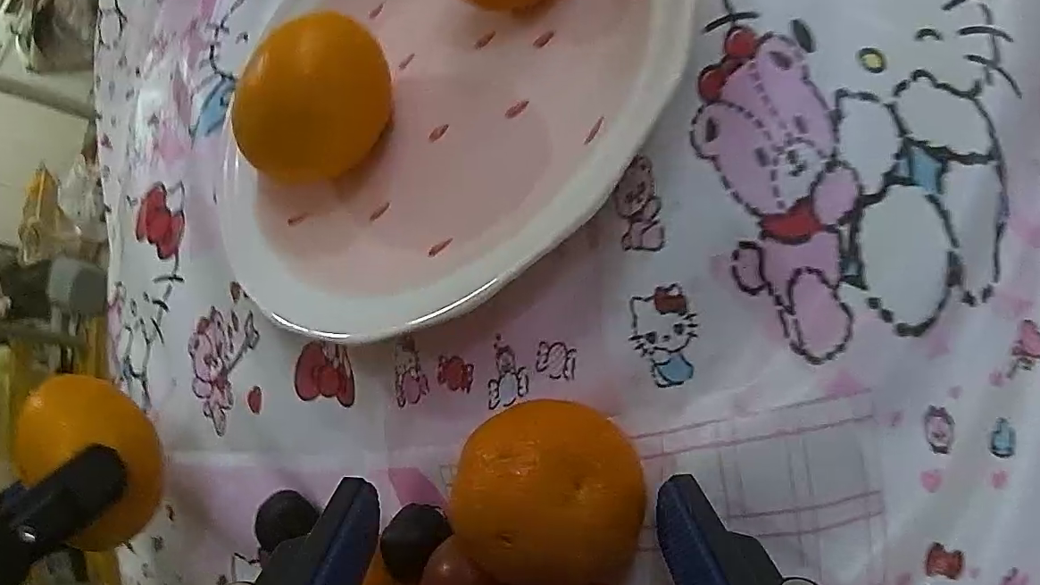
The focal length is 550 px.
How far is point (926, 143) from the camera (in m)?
0.095
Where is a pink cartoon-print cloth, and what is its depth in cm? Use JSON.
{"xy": [919, 279], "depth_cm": 9.6}
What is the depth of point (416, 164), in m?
0.180
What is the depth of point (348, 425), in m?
0.178
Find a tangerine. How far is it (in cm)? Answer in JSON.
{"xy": [313, 88], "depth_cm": 15.1}
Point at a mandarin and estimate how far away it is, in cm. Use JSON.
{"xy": [546, 496], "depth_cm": 11.1}
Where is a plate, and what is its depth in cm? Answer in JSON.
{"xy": [521, 117], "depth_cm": 16.0}
